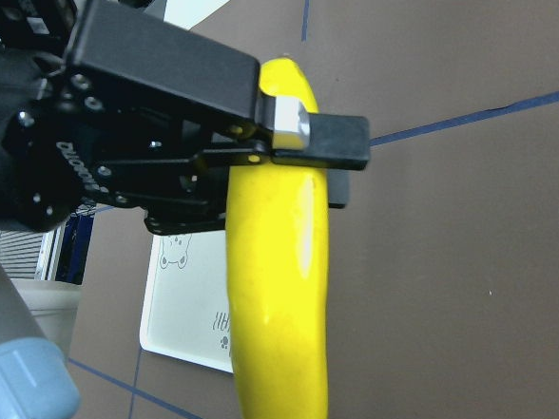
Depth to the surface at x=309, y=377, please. 17.3 centimeters
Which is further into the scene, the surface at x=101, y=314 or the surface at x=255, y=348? the surface at x=101, y=314
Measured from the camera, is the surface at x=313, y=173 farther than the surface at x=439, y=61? no
